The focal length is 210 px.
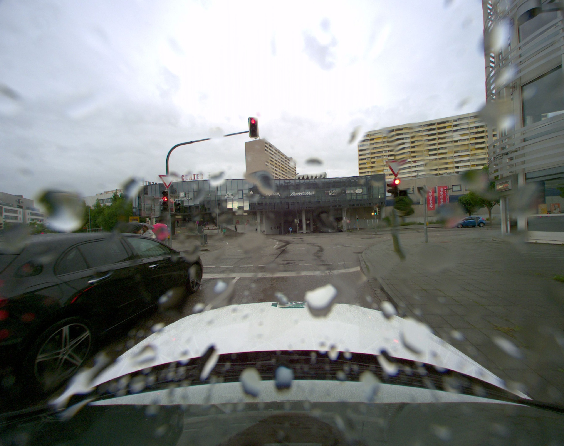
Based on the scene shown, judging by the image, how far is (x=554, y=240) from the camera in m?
8.87

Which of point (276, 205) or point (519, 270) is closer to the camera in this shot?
point (519, 270)

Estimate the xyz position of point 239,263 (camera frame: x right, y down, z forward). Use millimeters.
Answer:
(-1742, 1521, 7854)

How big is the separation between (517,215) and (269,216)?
4804cm

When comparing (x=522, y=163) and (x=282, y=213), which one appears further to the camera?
(x=282, y=213)

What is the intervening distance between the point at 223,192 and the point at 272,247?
120 ft

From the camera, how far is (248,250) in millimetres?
11779

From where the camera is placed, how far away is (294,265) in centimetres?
713

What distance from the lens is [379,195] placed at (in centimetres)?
926

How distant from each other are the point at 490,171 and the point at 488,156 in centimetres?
84

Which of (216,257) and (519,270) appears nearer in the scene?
(519,270)

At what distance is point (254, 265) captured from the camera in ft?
24.5

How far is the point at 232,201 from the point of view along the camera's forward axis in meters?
46.5

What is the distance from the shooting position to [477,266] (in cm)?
561

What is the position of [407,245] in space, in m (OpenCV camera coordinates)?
(6.29, 1.22, 10.87)

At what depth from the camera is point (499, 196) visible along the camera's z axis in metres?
11.6

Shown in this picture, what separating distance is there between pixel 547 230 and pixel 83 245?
15.3 meters

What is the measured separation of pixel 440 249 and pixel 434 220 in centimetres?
5050

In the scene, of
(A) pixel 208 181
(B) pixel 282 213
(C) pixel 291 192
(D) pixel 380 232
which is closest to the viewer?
(D) pixel 380 232

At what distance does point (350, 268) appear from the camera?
6.31 meters

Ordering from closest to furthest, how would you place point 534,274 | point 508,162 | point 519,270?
point 534,274, point 519,270, point 508,162

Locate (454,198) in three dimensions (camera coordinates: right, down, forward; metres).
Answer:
(39.05, -5.19, 48.85)

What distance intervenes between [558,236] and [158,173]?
18.3 m
